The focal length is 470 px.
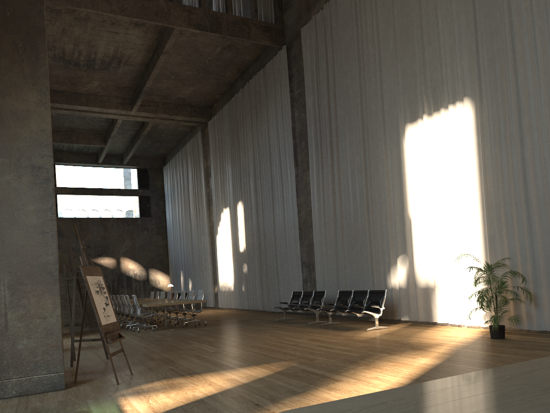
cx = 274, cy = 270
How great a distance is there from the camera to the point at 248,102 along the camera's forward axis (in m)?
17.8

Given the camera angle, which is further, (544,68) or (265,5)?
(265,5)

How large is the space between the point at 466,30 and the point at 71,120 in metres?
19.1

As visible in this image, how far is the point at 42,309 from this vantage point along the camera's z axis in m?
5.78

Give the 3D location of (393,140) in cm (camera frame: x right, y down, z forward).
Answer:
(273, -298, 1083)

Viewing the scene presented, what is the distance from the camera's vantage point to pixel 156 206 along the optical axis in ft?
98.9

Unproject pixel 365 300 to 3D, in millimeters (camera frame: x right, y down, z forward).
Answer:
(2063, 694, 10759)

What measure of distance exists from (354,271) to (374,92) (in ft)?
14.5

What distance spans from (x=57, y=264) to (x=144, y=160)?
25.3 meters

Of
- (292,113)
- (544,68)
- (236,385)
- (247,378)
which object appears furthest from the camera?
(292,113)

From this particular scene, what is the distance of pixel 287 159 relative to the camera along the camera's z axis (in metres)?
15.3

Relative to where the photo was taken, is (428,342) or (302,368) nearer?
(302,368)

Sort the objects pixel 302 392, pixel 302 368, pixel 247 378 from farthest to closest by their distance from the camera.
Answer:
1. pixel 302 368
2. pixel 247 378
3. pixel 302 392

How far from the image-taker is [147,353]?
862 cm

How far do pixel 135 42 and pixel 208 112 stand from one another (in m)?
6.40

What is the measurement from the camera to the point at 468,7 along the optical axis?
8876mm

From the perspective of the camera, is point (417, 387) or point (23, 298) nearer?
point (417, 387)

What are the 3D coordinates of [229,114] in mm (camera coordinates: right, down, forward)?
(-1902, -6457, 19545)

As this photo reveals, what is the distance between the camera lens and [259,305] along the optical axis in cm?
1777

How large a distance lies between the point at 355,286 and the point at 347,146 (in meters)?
3.69

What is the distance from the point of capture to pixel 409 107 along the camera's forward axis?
34.0ft

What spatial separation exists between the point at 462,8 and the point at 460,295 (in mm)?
5498

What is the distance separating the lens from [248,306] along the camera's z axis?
738 inches
